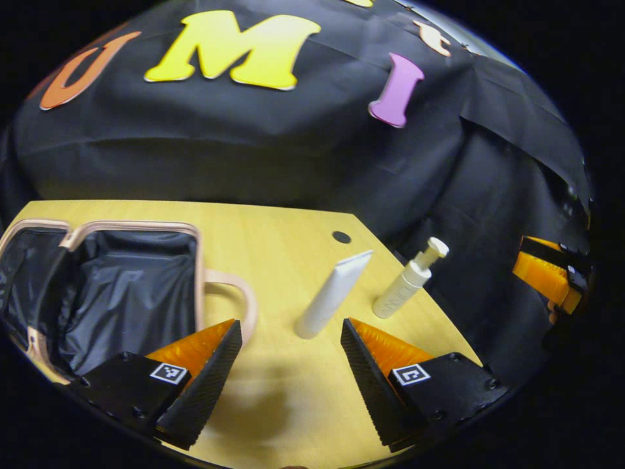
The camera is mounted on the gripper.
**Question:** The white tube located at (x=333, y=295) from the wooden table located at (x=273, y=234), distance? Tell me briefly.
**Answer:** approx 27.0 cm

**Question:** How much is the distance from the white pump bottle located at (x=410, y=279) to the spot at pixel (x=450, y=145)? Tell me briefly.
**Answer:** About 61.5 cm.

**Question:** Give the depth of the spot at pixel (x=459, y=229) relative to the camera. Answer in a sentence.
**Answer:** I'd estimate 67.6 cm.

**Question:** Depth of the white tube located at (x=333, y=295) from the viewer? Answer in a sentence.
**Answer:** The depth is 19.9 cm.

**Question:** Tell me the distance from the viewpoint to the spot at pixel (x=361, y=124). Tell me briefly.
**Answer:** Around 45.6 cm.

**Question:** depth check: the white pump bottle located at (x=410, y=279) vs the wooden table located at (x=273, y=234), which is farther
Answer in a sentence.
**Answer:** The wooden table lies farther out.

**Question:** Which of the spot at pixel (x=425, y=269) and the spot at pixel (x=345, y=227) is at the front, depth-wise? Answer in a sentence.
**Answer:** The spot at pixel (x=425, y=269) is closest.

